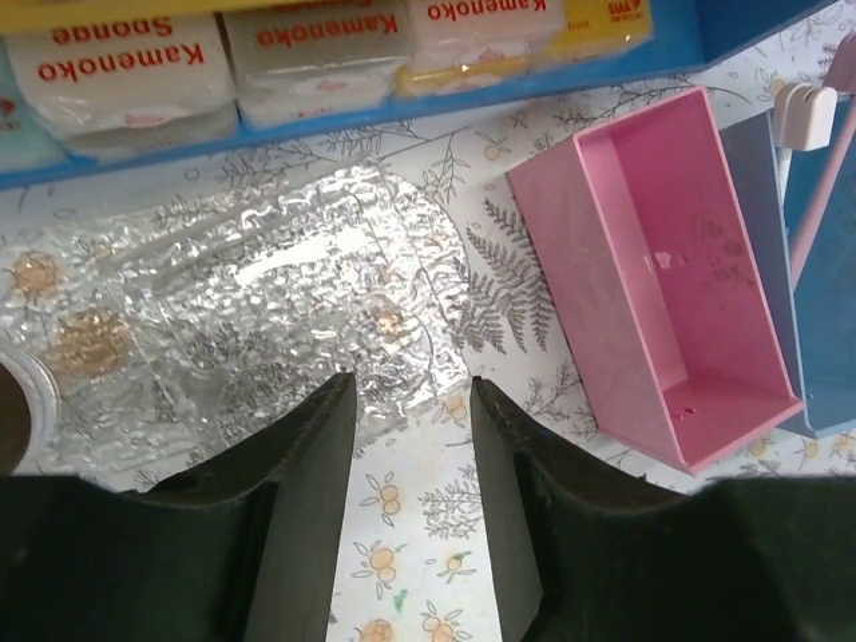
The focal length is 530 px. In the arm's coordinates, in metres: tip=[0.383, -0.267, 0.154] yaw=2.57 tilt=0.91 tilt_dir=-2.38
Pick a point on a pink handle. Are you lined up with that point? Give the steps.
Pink handle: at (800, 246)
Going straight down, the gripper lands at: (343, 360)
Error right in the picture: about 0.248 m
Error up in the picture: about 0.062 m
Picture right, in the arm's axes = (cos(yaw), sin(yaw)) = (cos(2.57), sin(2.57)) = (-0.841, 0.541)
Picture up, in the arm's axes = (-sin(yaw), cos(yaw)) = (-0.541, -0.841)
Move = error right * picture right + error up * picture up = 0.248 * (-0.841, 0.541) + 0.062 * (-0.541, -0.841) = (-0.242, 0.082) m
Goal = tip + move = (0.383, -0.267) + (-0.242, 0.082) = (0.141, -0.185) m
Distance to move = sqrt((-0.242)^2 + 0.082^2) = 0.256 m
Lined up (within 0.02 m)? 0.256 >= 0.02, so no
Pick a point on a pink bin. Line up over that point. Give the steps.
Pink bin: at (631, 207)
Going straight down, the gripper lands at: (343, 360)
Error right in the picture: about 0.169 m
Error up in the picture: about 0.087 m
Picture right, in the arm's axes = (cos(yaw), sin(yaw)) = (cos(2.57), sin(2.57)) = (-0.841, 0.541)
Picture up, in the arm's axes = (-sin(yaw), cos(yaw)) = (-0.541, -0.841)
Move = error right * picture right + error up * picture up = 0.169 * (-0.841, 0.541) + 0.087 * (-0.541, -0.841) = (-0.189, 0.018) m
Goal = tip + move = (0.383, -0.267) + (-0.189, 0.018) = (0.194, -0.249) m
Distance to move = sqrt((-0.189)^2 + 0.018^2) = 0.190 m
Already lined up (within 0.02 m)? 0.190 >= 0.02, so no
